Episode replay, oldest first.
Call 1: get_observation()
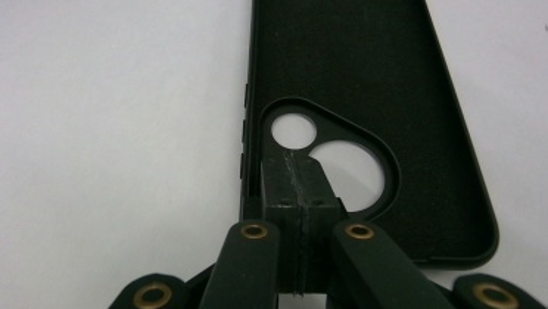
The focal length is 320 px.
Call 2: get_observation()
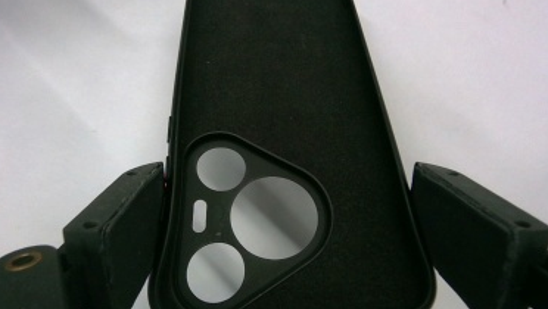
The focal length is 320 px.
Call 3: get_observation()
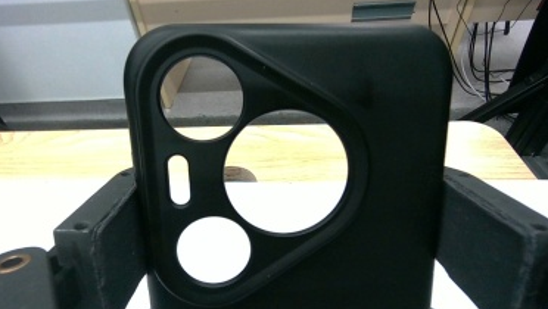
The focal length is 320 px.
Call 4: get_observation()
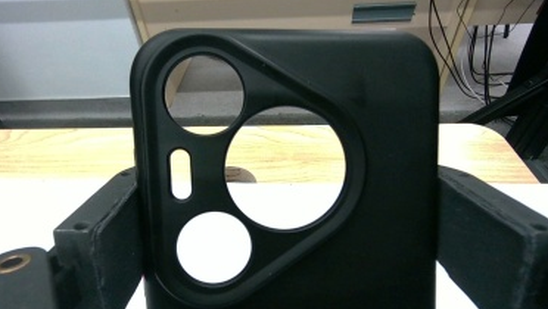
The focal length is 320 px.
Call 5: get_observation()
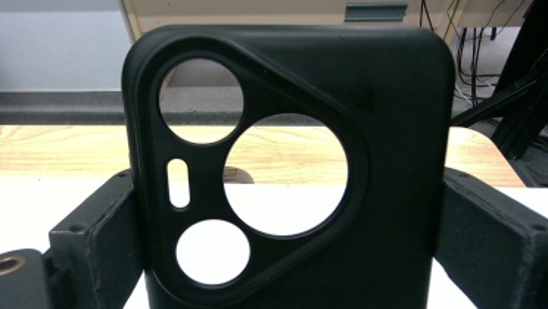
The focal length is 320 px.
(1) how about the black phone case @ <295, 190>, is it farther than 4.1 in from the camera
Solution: Yes.
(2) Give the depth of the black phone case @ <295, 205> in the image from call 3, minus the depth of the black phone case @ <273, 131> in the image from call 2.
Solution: 4.7 in.
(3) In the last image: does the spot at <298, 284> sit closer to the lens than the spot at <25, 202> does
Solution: Yes.
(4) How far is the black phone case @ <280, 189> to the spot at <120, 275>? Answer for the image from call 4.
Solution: 6.8 in.
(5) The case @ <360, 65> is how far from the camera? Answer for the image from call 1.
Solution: 5.3 in.
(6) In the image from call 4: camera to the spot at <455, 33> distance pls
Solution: 47.1 in.
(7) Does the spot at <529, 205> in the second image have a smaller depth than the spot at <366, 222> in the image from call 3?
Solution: No.
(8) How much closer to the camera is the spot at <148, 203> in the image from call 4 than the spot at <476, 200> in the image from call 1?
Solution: 1.1 in.
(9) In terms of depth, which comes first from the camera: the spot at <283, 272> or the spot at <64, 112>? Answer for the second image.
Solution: The spot at <283, 272>.
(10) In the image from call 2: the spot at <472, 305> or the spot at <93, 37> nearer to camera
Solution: The spot at <472, 305>.
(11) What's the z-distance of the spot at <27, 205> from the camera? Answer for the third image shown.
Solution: 9.4 in.
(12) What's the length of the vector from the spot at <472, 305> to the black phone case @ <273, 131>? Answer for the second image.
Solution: 2.8 in.
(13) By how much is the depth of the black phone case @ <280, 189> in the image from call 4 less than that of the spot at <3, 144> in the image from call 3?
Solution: 3.6 in.
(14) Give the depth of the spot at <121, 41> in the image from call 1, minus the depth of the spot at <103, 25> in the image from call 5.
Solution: -40.9 in.
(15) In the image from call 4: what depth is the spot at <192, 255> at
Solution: 7.8 in.
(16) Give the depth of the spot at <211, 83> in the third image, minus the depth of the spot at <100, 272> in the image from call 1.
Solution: 60.2 in.
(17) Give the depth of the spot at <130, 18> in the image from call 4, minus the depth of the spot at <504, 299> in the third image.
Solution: 43.5 in.
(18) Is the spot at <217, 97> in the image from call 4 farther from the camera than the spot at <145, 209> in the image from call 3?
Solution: Yes.
